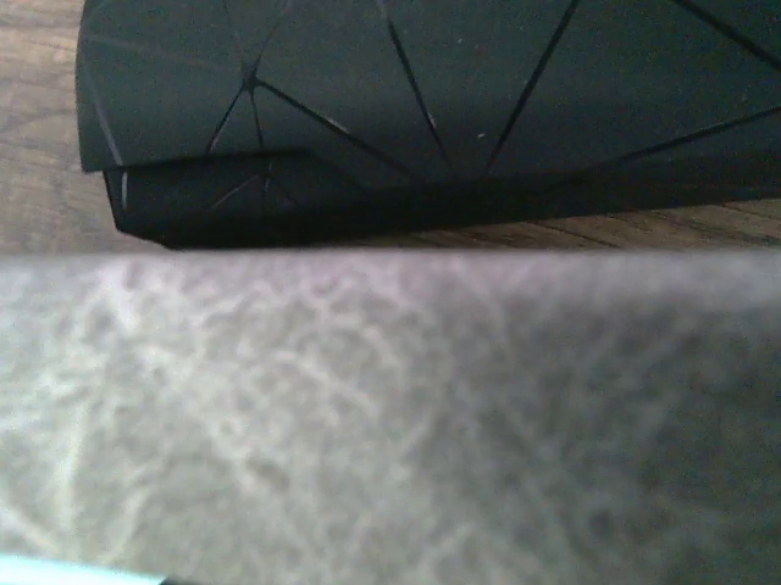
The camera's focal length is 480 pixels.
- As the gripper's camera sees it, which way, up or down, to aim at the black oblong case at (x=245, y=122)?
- Up
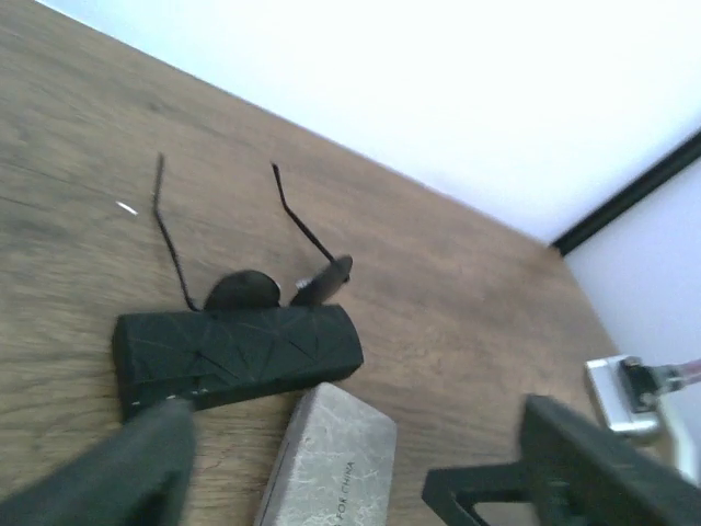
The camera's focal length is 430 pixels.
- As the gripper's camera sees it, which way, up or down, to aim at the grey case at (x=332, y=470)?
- Down
